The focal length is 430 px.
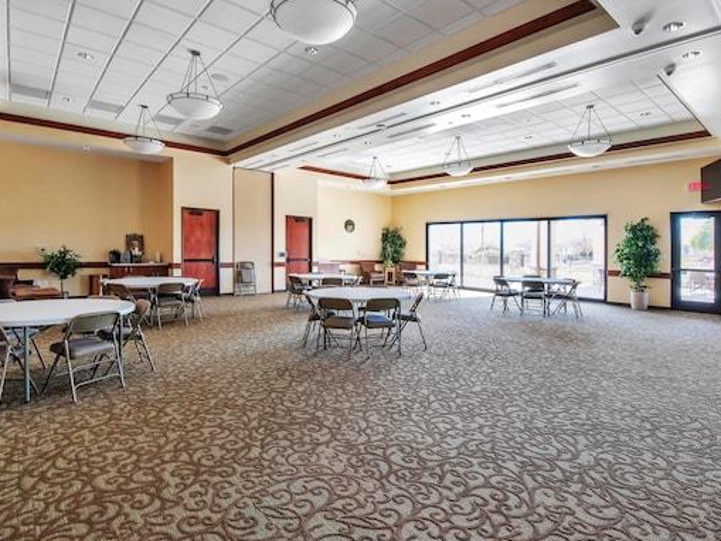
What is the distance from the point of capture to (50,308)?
4513 mm

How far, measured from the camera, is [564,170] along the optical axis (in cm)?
1190

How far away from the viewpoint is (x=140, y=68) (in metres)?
7.17

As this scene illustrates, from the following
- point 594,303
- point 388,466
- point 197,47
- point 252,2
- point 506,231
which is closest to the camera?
point 388,466

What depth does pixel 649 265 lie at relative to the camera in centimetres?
1063

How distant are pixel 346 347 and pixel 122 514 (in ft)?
13.4

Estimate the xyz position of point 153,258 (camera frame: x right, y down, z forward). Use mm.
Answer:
(-5598, -327, 11582)

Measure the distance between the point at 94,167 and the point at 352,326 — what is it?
9211 mm

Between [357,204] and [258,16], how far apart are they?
11036mm

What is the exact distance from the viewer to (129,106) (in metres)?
9.02

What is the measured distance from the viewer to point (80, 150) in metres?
10.6

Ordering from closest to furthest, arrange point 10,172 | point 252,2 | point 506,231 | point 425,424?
point 425,424 → point 252,2 → point 10,172 → point 506,231

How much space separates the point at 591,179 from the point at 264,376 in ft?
35.6

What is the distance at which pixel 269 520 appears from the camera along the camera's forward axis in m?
2.33

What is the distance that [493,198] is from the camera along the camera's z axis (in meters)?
14.1

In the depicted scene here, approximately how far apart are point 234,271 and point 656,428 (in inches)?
420

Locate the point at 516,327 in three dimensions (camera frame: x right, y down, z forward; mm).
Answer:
(2838, 1046, 7954)

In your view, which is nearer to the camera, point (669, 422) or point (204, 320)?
point (669, 422)

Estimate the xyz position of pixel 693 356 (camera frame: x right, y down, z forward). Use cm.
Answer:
(455, 117, 602)

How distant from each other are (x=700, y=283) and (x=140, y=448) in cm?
1191

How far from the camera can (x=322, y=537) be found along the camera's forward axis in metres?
2.20

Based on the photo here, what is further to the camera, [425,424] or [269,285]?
[269,285]

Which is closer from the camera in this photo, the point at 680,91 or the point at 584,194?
the point at 680,91
